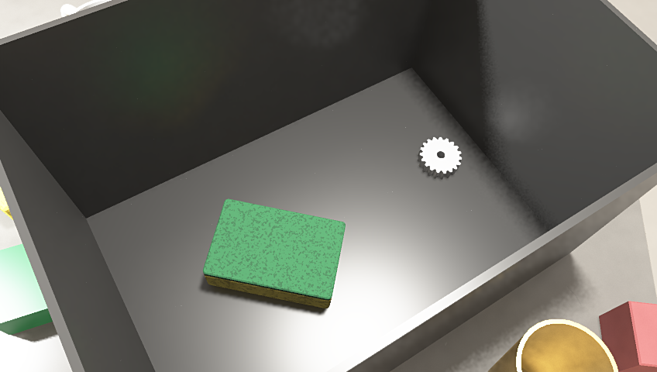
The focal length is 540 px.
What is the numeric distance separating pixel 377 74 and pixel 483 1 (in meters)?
0.15

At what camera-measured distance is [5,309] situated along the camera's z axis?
1.402ft

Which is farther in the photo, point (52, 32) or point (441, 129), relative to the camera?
point (441, 129)

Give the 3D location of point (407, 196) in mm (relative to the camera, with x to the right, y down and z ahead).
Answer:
(78, 10, 531)

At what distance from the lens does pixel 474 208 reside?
529mm

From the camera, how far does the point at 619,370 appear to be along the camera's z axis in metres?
0.45

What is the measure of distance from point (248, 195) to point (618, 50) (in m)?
0.33

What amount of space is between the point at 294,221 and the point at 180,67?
0.525ft

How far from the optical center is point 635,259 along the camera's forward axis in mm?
518

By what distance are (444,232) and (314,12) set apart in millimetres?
232

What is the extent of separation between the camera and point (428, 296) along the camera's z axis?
0.48 meters

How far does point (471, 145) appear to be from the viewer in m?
0.56

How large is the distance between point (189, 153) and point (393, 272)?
21.7 cm

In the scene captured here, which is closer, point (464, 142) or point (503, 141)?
point (503, 141)

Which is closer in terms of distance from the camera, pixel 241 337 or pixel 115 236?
pixel 241 337

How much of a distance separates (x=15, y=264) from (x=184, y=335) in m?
0.15

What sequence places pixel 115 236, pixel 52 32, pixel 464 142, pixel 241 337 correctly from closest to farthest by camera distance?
pixel 52 32 < pixel 241 337 < pixel 115 236 < pixel 464 142

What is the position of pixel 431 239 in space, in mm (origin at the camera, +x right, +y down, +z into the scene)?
(97, 50, 511)

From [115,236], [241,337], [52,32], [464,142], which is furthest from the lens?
[464,142]

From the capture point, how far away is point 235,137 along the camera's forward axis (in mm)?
526

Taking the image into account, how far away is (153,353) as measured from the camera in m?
0.45

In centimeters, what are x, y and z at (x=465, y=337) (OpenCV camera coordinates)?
(11.9, 13.2, 47.3)

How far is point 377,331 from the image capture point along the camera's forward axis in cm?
46.7
